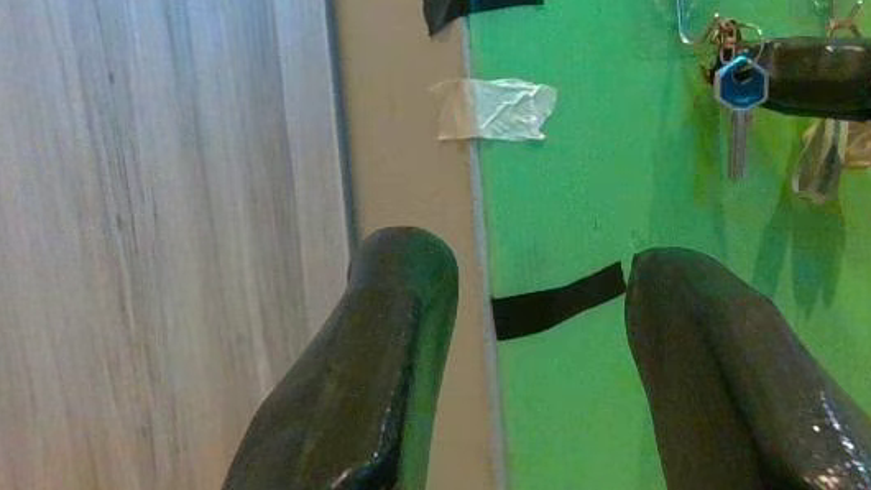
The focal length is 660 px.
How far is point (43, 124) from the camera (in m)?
0.290
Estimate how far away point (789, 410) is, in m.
0.061
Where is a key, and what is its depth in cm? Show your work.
Location: (740, 81)
Edge pixels: (741, 55), (741, 178)
Apparent span = 178 - 55 = 123 px
Physical span: about 4.8 cm
Distance from the camera = focal length * physical span / apparent span = 660 * 4.8 / 123 = 25.8 cm
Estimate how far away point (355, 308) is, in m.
0.075
